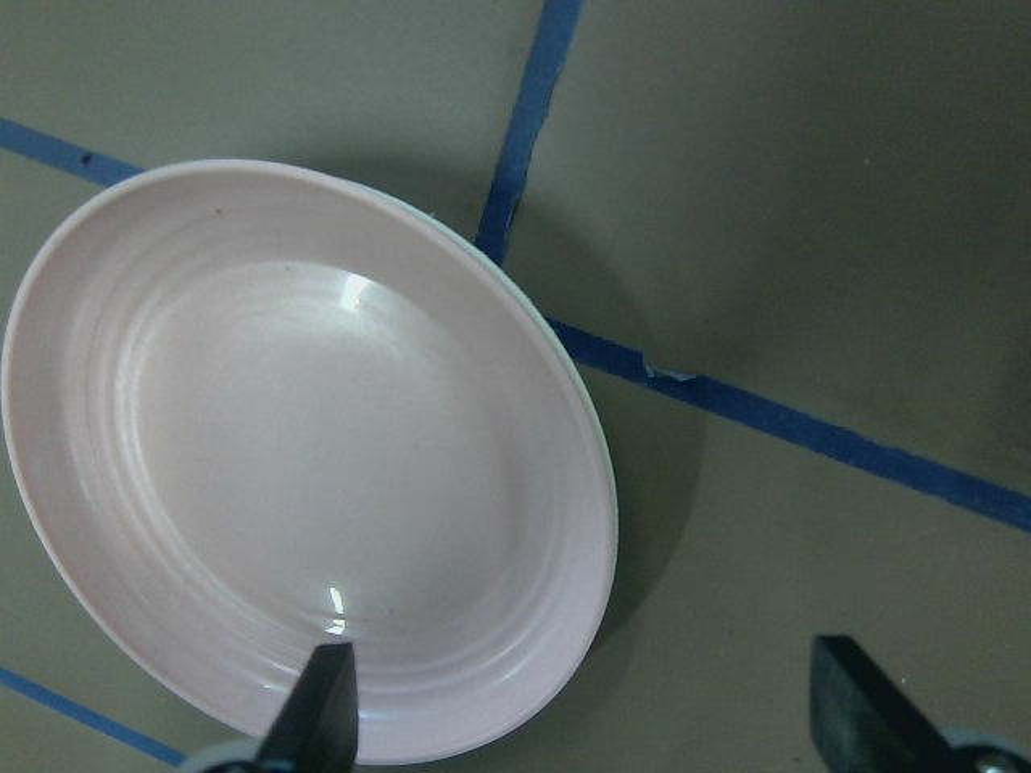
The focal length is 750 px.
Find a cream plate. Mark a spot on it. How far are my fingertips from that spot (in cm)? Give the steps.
Where the fingertips would meet: pixel (577, 657), depth ≈ 16.0 cm
Cream plate: pixel (298, 427), depth ≈ 25.4 cm
Ahead = object depth - fingertip depth = 25.4 - 16.0 = 9.4 cm
Right of the fingertips ≈ -8.8 cm
Down from the fingertips ≈ -4.5 cm
Total distance = √(ahead² + right² + down²) = √(9.4² + (-8.8)² + (-4.5)²) = 13.6 cm
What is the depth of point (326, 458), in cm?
25.5
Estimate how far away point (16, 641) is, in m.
0.33
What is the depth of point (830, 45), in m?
0.19
